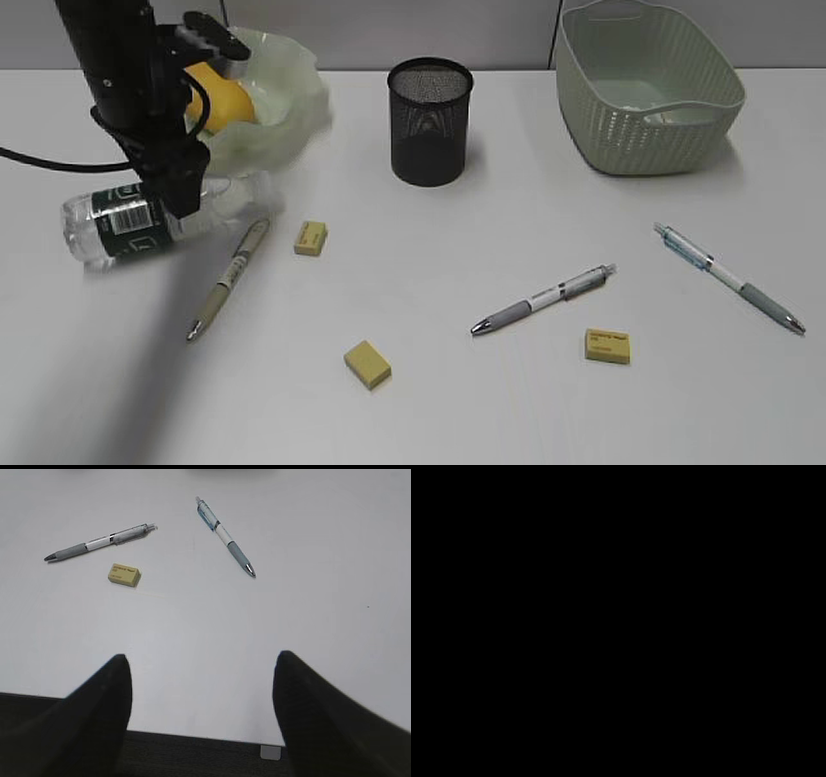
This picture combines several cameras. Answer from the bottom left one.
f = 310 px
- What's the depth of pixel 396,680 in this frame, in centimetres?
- 33.1 centimetres
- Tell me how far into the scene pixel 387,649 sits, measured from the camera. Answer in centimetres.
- 34.6 centimetres
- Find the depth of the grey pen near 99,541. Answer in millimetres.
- 406 millimetres
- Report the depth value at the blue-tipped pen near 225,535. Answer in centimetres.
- 40.8 centimetres
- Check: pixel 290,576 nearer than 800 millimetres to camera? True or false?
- True
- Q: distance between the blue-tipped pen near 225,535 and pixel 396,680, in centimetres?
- 25.5 centimetres
